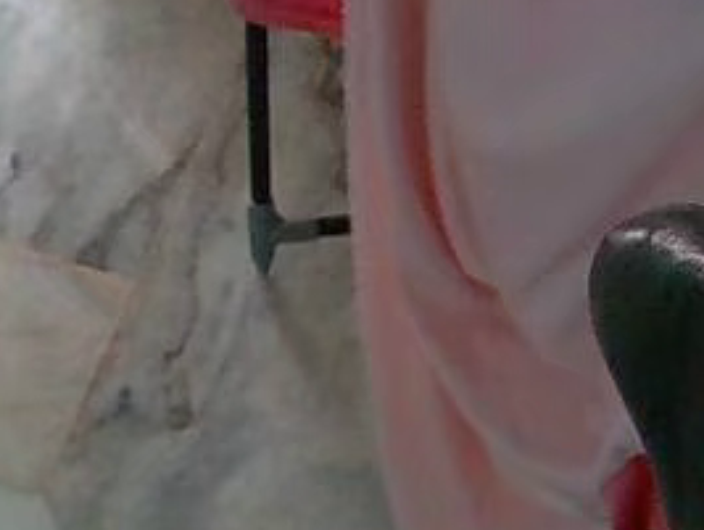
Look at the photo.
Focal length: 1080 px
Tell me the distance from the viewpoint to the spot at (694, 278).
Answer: About 9.1 cm
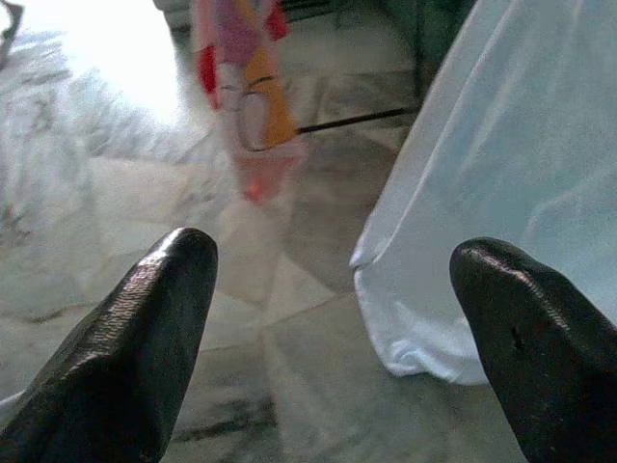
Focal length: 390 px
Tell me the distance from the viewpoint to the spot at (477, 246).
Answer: About 9.2 cm
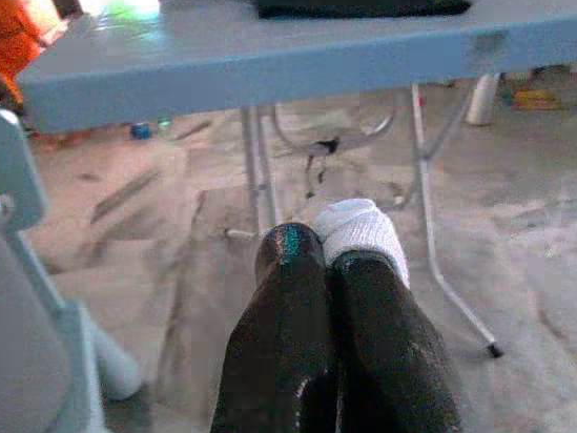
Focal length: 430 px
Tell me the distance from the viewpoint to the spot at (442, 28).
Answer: About 36.6 cm
